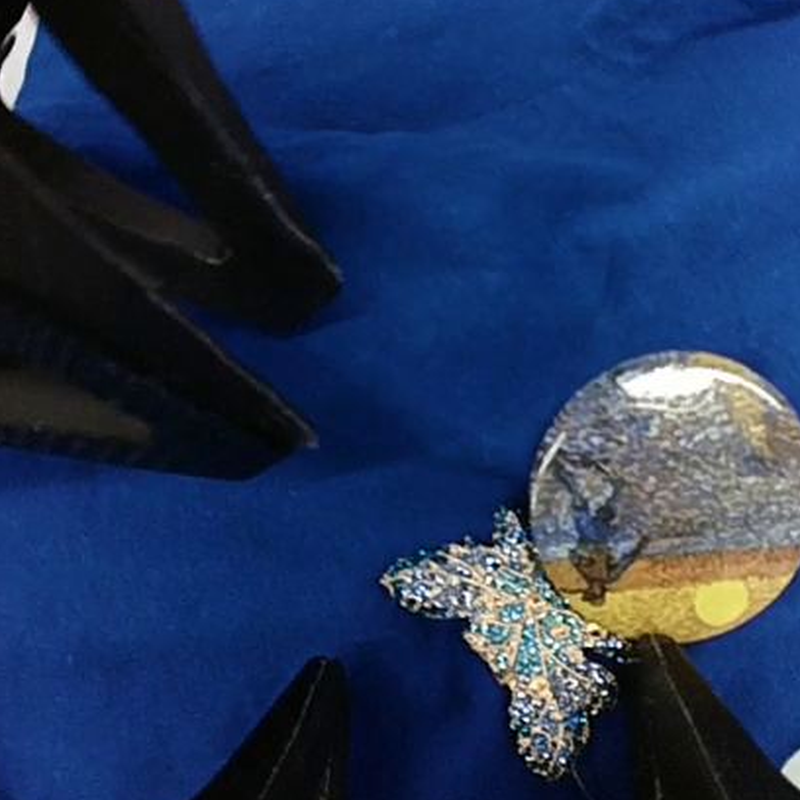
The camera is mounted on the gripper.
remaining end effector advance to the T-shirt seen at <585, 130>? about 2.6 inches
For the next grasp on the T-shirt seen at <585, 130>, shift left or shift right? right
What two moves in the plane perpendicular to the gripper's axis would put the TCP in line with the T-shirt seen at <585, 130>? 0.8 inches right; 2.8 inches up
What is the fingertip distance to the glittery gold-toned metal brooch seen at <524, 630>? about 0.5 inches
